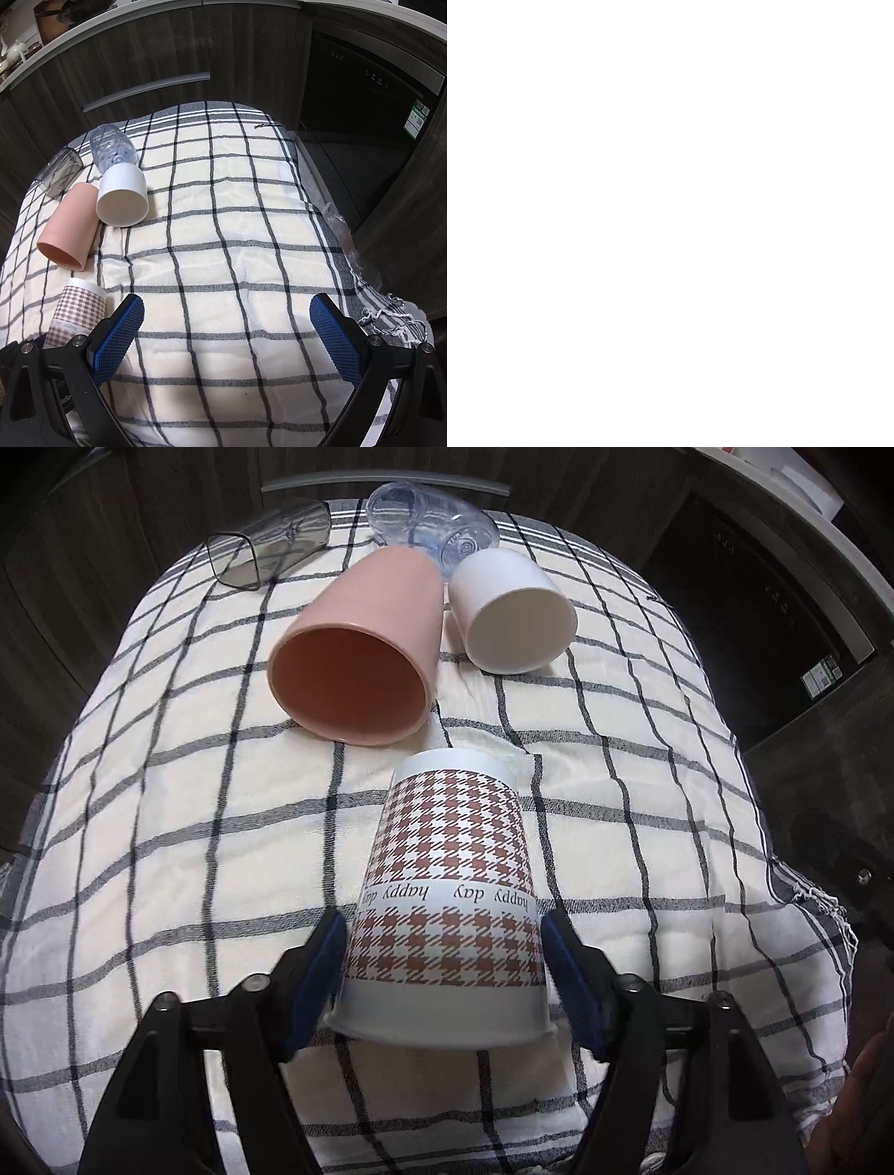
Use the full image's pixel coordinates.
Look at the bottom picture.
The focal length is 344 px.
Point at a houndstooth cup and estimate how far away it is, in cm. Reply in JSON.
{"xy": [449, 895], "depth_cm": 8.9}
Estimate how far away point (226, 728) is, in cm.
16.0
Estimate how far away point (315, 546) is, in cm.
21.5
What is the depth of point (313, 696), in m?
0.151
